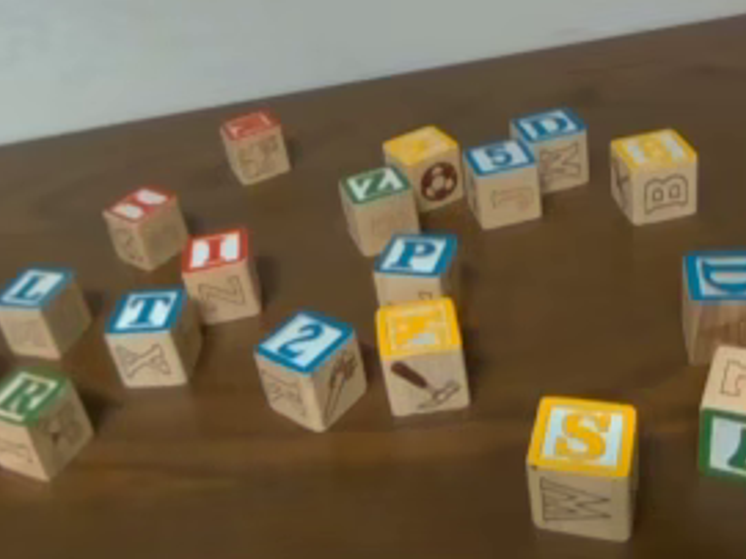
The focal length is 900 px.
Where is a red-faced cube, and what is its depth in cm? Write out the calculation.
Position in the image: (221, 276)
Opposite edges: (211, 234), (228, 321)
Apparent size = √((228 - 211)² + (321 - 234)²) = 89 px
Real size ≈ 4.1 cm
Distance from the camera = focal length × real size / apparent size = 900 × 4.1 / 89 = 41.5 cm
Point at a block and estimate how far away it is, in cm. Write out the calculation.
Position in the image: (587, 430)
Opposite edges: (575, 533), (590, 399)
Apparent size = √((590 - 575)² + (533 - 399)²) = 135 px
Real size ≈ 4.2 cm
Distance from the camera = focal length × real size / apparent size = 900 × 4.2 / 135 = 28.0 cm
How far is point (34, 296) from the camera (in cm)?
41.3
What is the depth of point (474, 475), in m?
0.312
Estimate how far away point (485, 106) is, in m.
0.551
